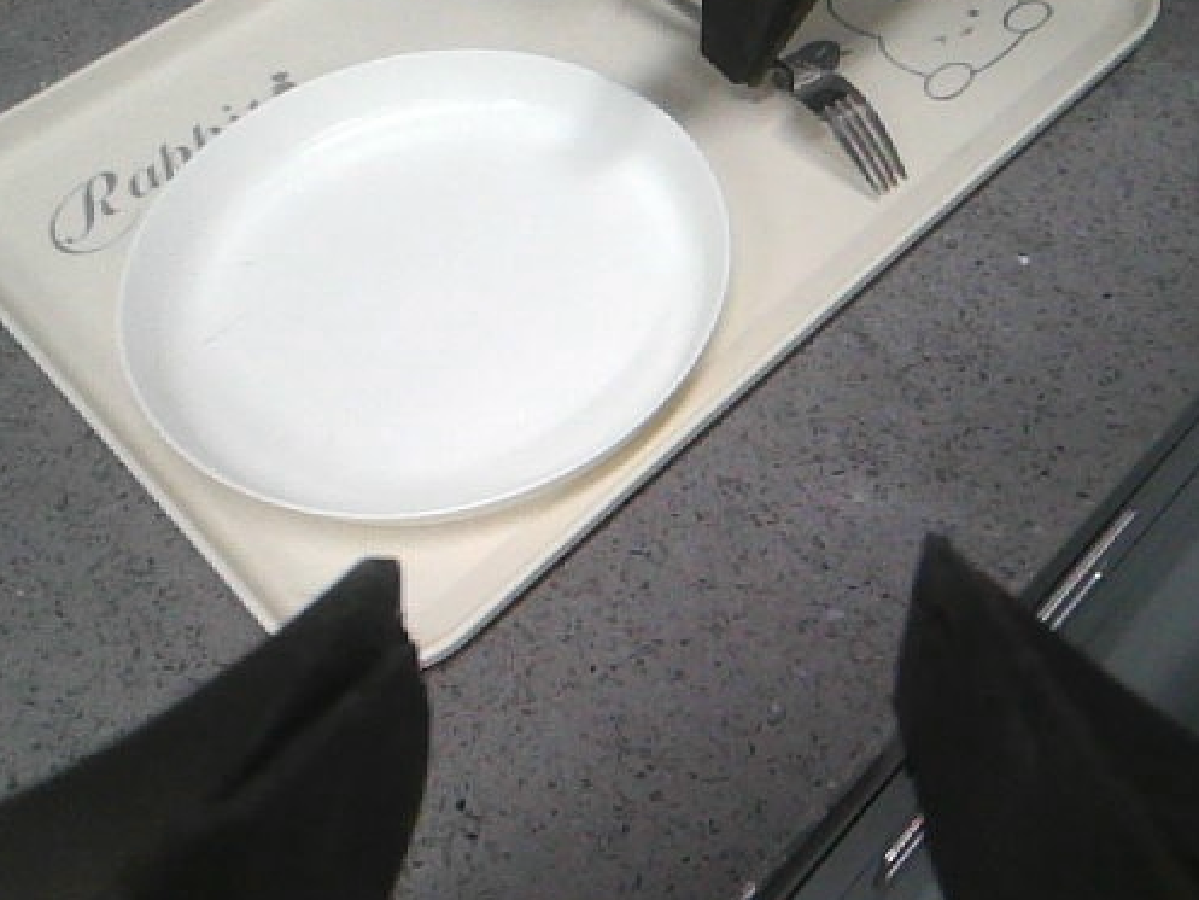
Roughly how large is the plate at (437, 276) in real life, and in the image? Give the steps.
True size ≈ 18.1 cm
Edges: (124, 285), (724, 285)
Size in the image = 724 − 124 = 600 px
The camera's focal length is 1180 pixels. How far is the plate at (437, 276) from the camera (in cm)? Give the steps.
Depth = focal length × true size / size in the image = 1180 × 18.1 / 600 = 35.6 cm
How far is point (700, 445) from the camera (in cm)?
34.0
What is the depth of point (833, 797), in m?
0.283
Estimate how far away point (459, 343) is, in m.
0.359
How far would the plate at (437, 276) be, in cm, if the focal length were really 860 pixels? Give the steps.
Depth = focal length × true size / size in the image = 860 × 18.1 / 600 = 25.9 cm
